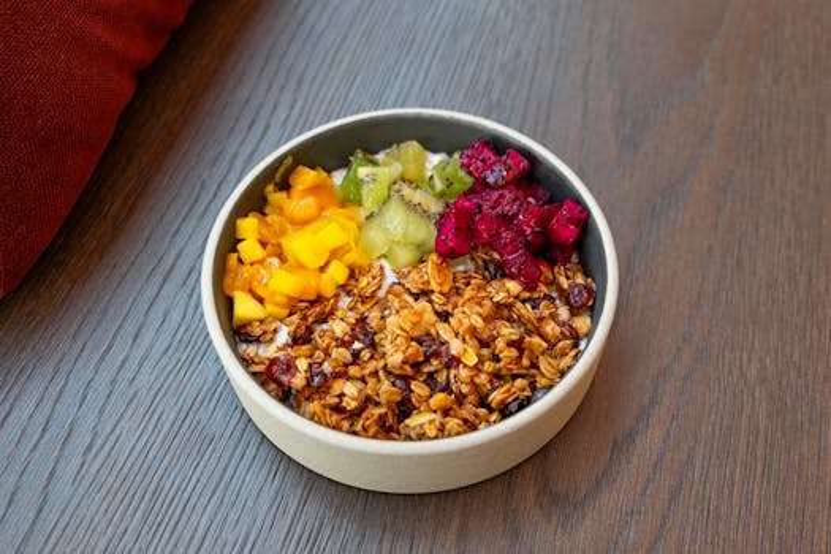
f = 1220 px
The bowl located at (423,453) has a width of 156 millimetres.
Side to side, the width of the sliced kiwi located at (398,233) is about 31 millimetres.
Depth comparison of the sliced kiwi located at (398,233) and the bowl rim located at (398,443): the farther is the sliced kiwi.
The real-world width of the bowl rim located at (398,443) is close to 154 millimetres.
